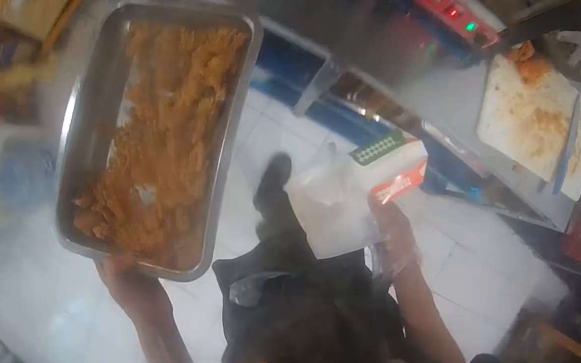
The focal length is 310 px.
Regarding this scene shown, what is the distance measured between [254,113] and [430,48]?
88.8cm

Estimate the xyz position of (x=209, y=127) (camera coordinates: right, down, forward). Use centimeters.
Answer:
(-9.1, -6.1, 33.1)

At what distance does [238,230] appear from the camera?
1419 mm

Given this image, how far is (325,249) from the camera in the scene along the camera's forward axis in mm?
448

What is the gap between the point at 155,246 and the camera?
0.315 m

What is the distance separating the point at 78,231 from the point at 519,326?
2461 mm

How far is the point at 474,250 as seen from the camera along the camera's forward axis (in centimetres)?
148.3

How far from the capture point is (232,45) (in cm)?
32.8

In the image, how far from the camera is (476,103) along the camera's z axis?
54.5 cm

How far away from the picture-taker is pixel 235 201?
1.422 m

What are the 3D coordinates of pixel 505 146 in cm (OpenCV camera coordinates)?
(44.2, -7.7, 51.4)

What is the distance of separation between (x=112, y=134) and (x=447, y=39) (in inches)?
23.44

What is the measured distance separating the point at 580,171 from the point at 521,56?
394 millimetres

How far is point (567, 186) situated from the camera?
0.530m

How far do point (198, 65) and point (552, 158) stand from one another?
771mm

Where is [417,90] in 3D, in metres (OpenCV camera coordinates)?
(0.280, -0.207, 0.620)

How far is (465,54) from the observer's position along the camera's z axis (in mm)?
502

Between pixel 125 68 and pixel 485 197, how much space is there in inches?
38.67
